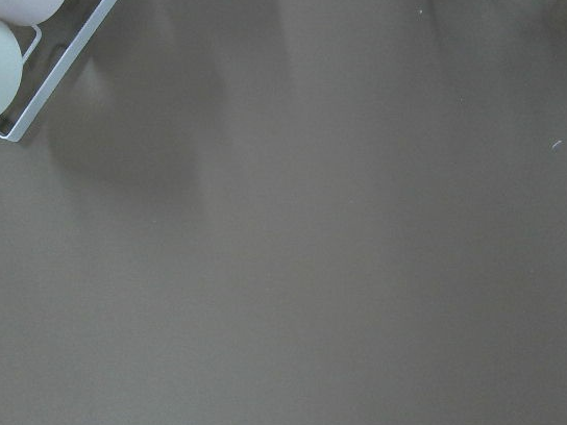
Compute the depth of point <386, 260> in camera coordinates. Roughly is fine.
Answer:
15 inches.
Where along the depth axis is point <455, 231>, counting from the camera? Roughly is fine.
Answer:
15 inches.
At what distance from the camera does point <245, 36> appear? Roughly is fine.
Answer:
15 inches.
